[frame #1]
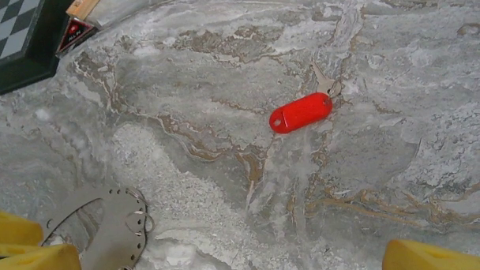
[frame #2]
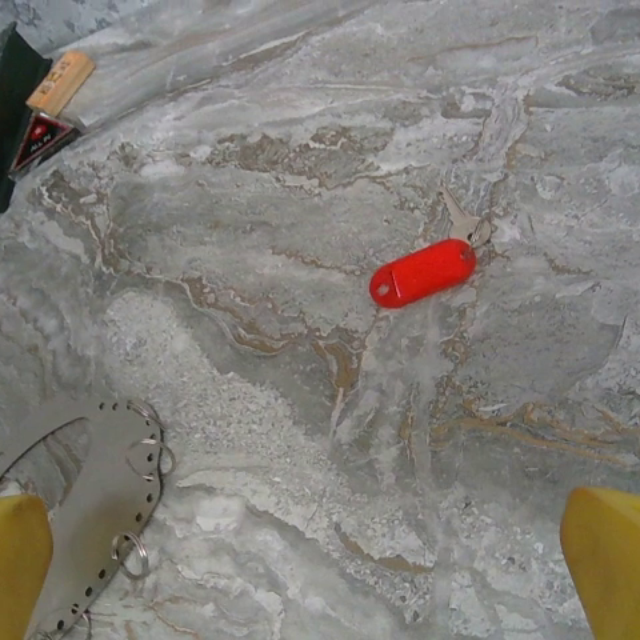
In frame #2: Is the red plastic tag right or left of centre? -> Right
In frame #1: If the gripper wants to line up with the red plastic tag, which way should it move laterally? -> Right
